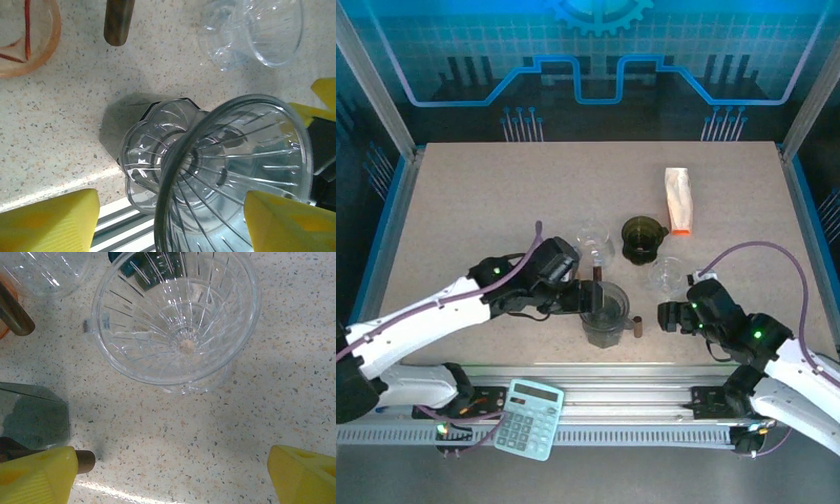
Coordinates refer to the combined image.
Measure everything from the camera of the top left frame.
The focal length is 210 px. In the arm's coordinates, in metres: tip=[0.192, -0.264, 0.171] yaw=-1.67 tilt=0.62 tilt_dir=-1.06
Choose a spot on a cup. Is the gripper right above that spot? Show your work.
Cup: pixel (139, 168)
Where the gripper would land: (128, 164)
Error right in the picture ~ 0.007 m
Error up in the picture ~ -0.003 m
Picture right, in the arm's axes = (cos(yaw), sin(yaw)) = (cos(-1.67), sin(-1.67)) = (-0.099, -0.995)
Picture up, in the arm's axes = (-sin(yaw), cos(yaw)) = (0.995, -0.099)
Move = error right * picture right + error up * picture up = 0.007 * (-0.099, -0.995) + (-0.003) * (0.995, -0.099) = (-0.004, -0.007) m
Target = tip + move = (0.192, -0.264) + (-0.004, -0.007) = (0.188, -0.271) m
Distance to move = sqrt((-0.004)**2 + (-0.007)**2) = 0.008 m
Lined up (within 0.02 m)? 0.008 < 0.02, so yes
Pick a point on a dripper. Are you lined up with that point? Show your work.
Dripper: pixel (236, 168)
Where the gripper would land: (128, 164)
Error right in the picture ~ 0.071 m
Error up in the picture ~ -0.005 m
Picture right, in the arm's axes = (cos(yaw), sin(yaw)) = (cos(-1.67), sin(-1.67)) = (-0.099, -0.995)
Picture up, in the arm's axes = (-sin(yaw), cos(yaw)) = (0.995, -0.099)
Move = error right * picture right + error up * picture up = 0.071 * (-0.099, -0.995) + (-0.005) * (0.995, -0.099) = (-0.012, -0.070) m
Target = tip + move = (0.192, -0.264) + (-0.012, -0.070) = (0.180, -0.334) m
Distance to move = sqrt((-0.012)**2 + (-0.070)**2) = 0.071 m
Lined up (within 0.02 m)? 0.071 >= 0.02, so no
